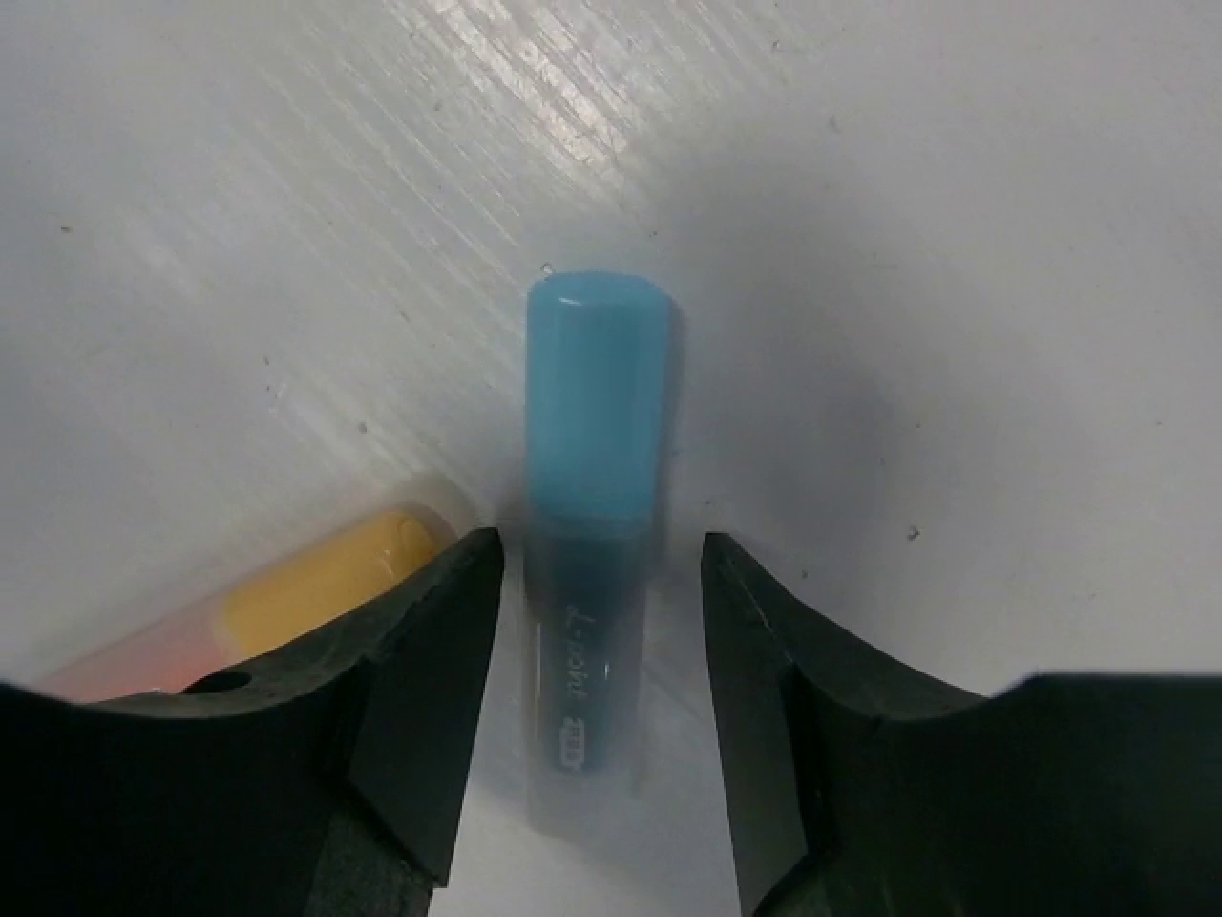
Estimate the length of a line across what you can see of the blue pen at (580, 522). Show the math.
Real size ≈ 2.2 cm
Edges: (530, 522), (654, 523)
Apparent size = √((654 - 530)² + (523 - 522)²) = 124 px
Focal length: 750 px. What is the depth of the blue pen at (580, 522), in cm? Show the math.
Distance = focal length · real size / apparent size = 750 · 2.2 / 124 = 13.3 cm
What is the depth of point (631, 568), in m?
0.139
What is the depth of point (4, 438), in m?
0.148
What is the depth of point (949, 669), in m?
0.156
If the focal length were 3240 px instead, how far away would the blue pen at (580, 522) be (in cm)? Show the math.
Distance = focal length · real size / apparent size = 3240 · 2.2 / 124 = 57.5 cm
